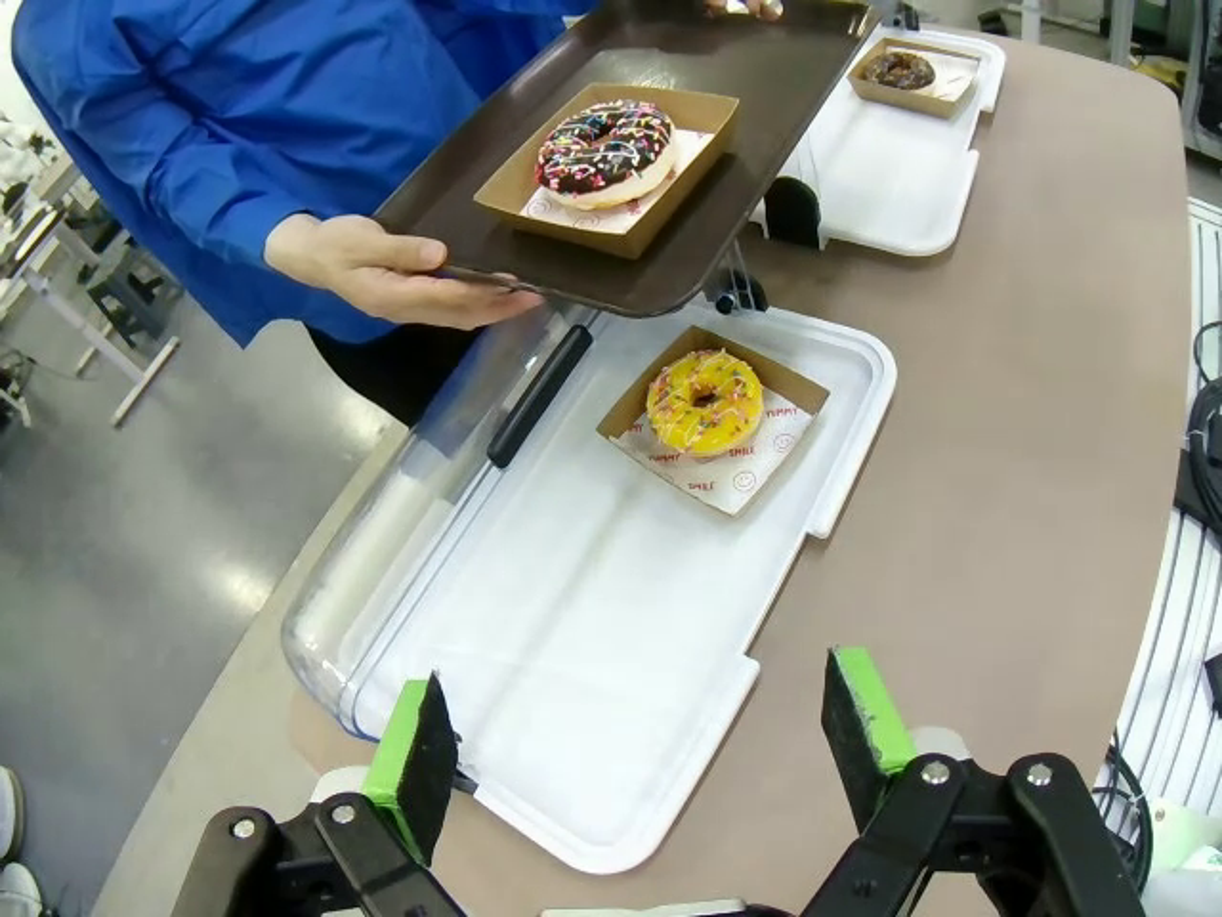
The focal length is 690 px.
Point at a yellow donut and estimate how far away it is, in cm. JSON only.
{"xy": [707, 400], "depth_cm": 54.7}
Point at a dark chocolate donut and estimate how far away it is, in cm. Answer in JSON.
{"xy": [608, 142], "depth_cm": 40.7}
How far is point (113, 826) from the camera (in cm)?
155.4
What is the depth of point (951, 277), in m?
0.57
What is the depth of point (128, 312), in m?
2.79
